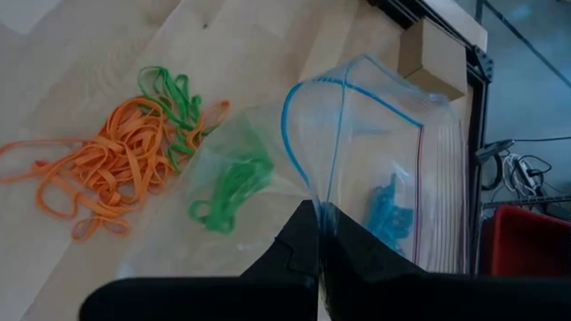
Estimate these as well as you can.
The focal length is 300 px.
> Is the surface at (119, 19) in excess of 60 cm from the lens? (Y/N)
N
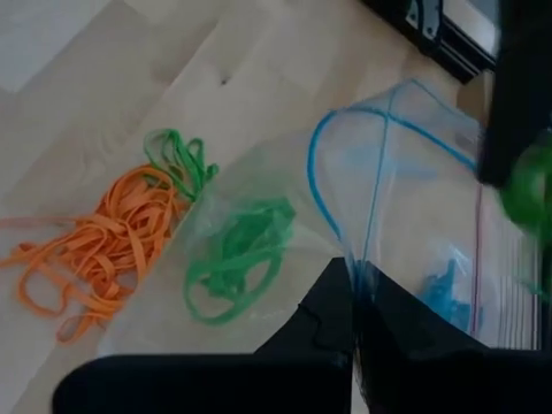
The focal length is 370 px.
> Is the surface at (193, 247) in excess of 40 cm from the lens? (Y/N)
N
